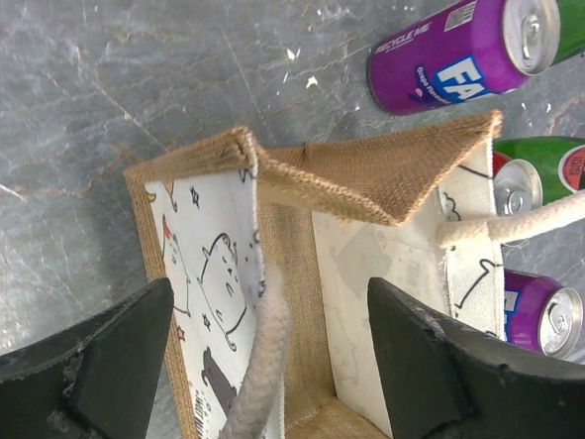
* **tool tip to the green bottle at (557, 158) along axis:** 5.7 inches
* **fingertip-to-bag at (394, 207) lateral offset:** right: 1.9 inches
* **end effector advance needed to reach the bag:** 0.9 inches
